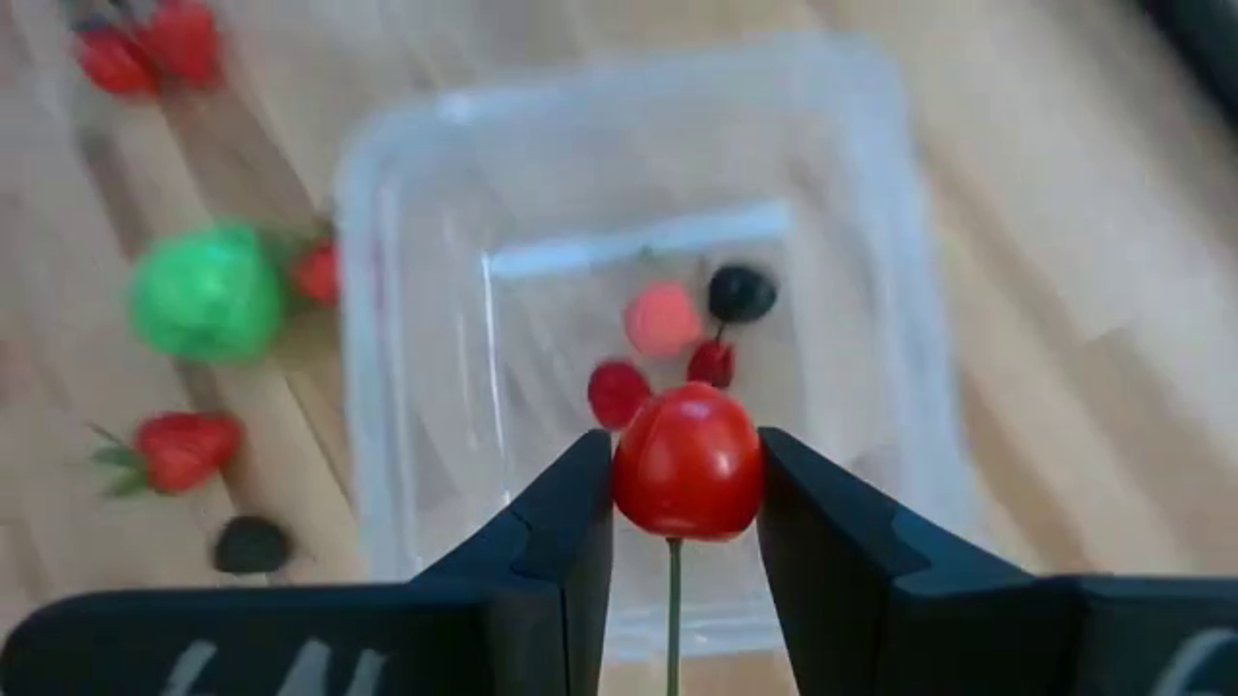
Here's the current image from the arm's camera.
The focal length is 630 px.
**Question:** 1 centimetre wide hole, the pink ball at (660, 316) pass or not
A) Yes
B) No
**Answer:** B) No

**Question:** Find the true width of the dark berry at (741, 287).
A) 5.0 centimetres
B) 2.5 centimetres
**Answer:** B) 2.5 centimetres

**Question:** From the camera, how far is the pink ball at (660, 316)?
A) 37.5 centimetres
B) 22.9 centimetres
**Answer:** B) 22.9 centimetres

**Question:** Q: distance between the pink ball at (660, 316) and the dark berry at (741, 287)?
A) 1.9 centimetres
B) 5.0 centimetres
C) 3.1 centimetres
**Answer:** C) 3.1 centimetres

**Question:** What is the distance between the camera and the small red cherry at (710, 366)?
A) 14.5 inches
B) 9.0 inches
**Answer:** B) 9.0 inches

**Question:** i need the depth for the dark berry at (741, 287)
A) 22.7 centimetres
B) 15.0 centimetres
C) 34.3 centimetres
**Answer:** A) 22.7 centimetres

